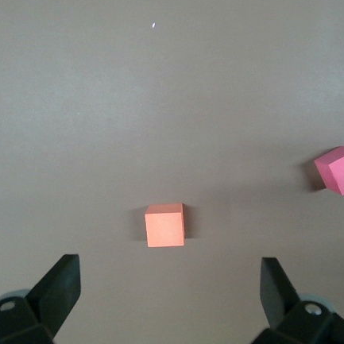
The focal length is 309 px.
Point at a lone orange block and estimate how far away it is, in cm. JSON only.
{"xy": [164, 225], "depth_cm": 52.6}
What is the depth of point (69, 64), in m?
0.55
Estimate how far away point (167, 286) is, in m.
0.60
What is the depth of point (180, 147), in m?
0.57
